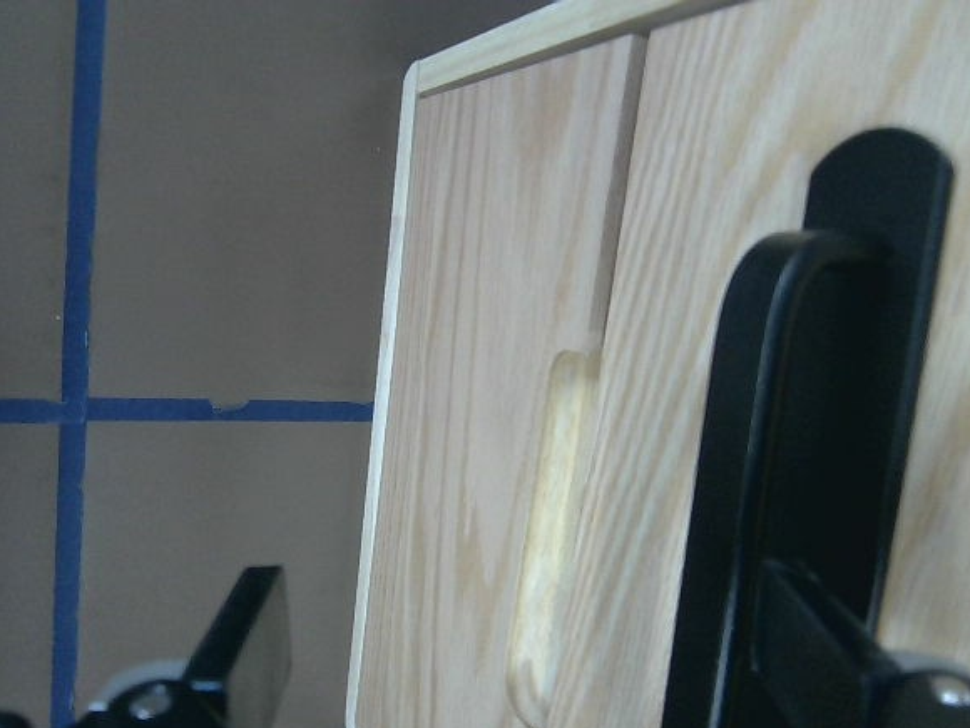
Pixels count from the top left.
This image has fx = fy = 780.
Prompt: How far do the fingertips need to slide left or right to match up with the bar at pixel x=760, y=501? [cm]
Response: Should be 4.3 cm right.

